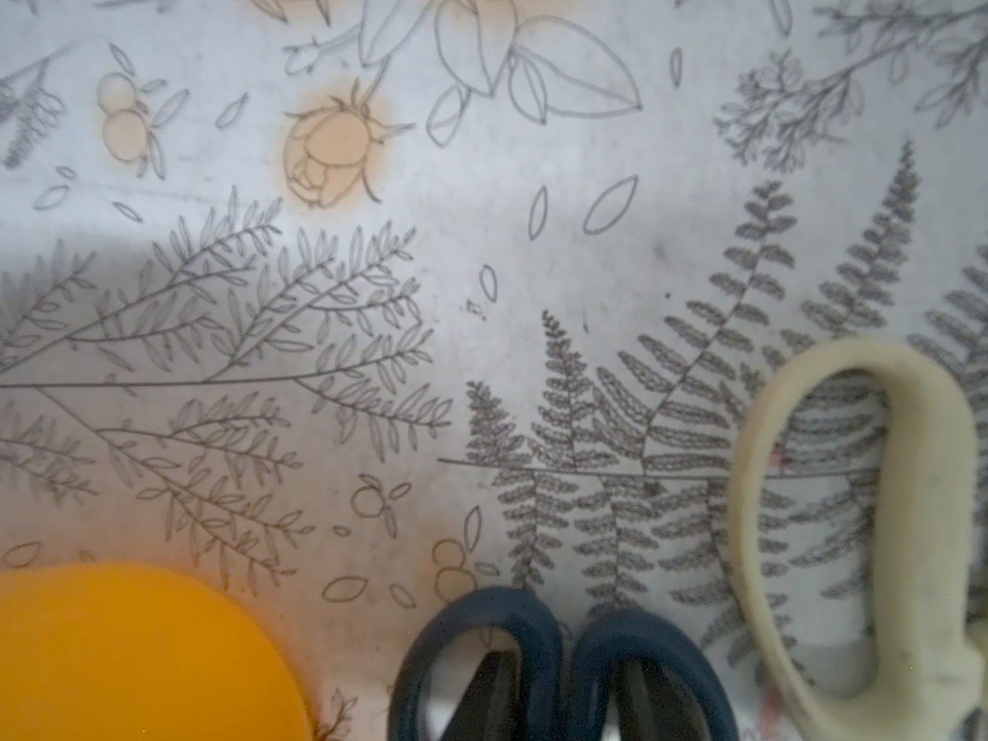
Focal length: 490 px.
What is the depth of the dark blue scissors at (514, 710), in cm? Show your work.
Physical size ≈ 6.6 cm
Edges: (390, 710), (731, 710)
Apparent size = 731 - 390 = 341 px
Distance = focal length · physical size / apparent size = 490 · 6.6 / 341 = 9.5 cm
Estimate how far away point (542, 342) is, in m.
0.093
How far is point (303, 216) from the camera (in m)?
0.096
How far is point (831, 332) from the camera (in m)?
0.086
